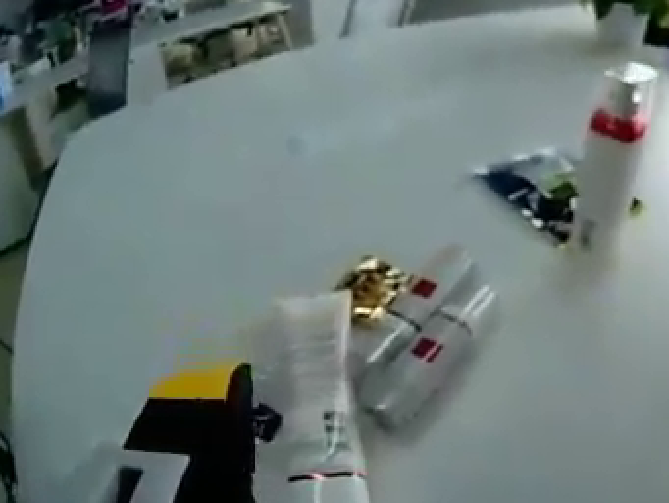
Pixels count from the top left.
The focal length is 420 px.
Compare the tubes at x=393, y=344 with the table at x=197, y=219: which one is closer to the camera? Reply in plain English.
It looks like the tubes is nearer.

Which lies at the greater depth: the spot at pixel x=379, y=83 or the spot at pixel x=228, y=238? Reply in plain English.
The more distant is the spot at pixel x=379, y=83.

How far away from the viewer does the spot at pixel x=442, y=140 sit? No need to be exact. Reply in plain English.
0.51 metres, roughly.

